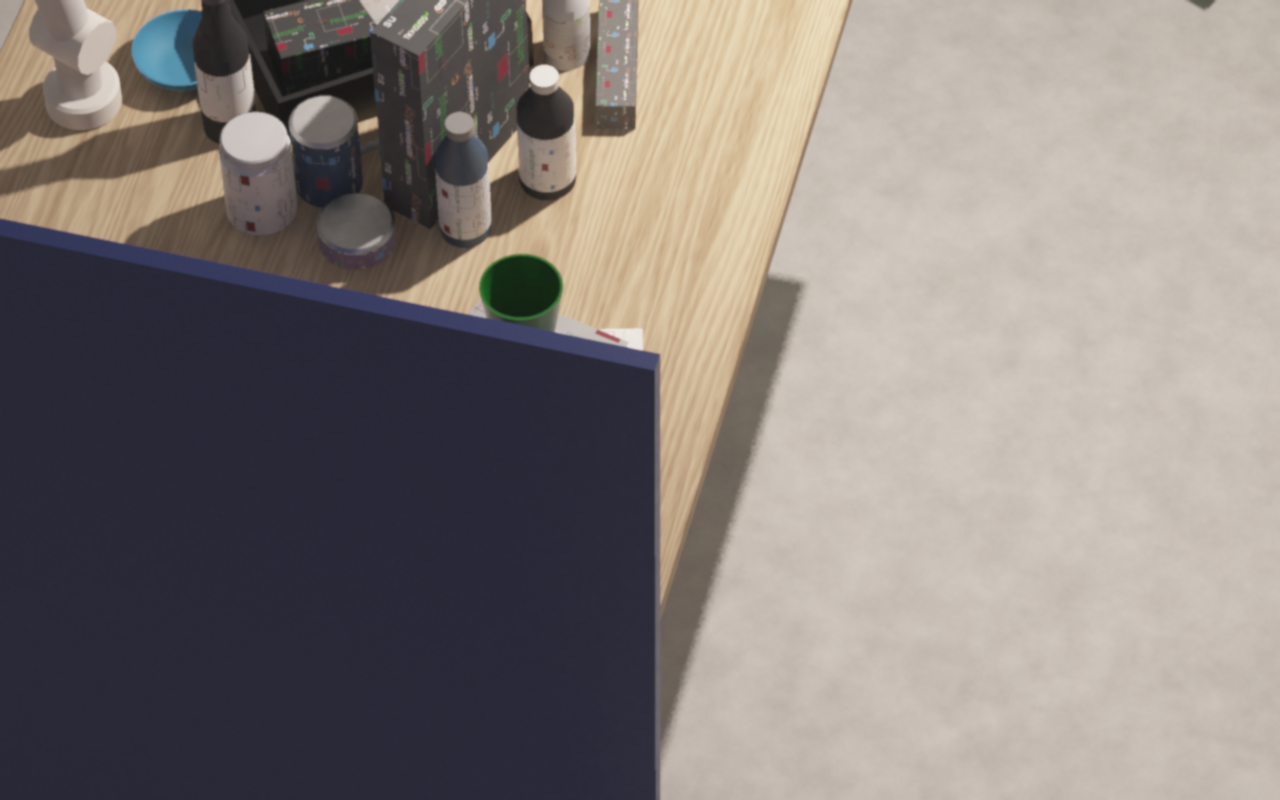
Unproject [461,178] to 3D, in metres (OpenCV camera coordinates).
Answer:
(-0.190, -0.236, 4.497)

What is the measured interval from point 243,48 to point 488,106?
27.2 cm

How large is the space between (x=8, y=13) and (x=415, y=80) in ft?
4.999

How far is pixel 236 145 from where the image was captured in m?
4.516

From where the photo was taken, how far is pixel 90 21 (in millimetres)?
4594

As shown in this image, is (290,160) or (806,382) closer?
(290,160)

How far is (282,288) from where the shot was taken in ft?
12.976

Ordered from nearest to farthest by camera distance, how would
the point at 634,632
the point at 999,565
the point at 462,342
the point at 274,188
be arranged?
1. the point at 462,342
2. the point at 634,632
3. the point at 274,188
4. the point at 999,565

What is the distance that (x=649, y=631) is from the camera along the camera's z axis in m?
4.247

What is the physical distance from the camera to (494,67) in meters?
4.560

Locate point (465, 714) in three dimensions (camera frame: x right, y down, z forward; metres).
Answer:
(-0.184, 0.332, 4.466)

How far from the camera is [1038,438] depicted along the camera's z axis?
17.549 ft

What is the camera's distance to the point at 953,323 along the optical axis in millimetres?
5459

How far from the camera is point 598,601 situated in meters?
4.228

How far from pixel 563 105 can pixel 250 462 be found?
0.594m

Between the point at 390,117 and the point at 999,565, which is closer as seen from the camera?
the point at 390,117

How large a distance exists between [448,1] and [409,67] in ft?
0.274
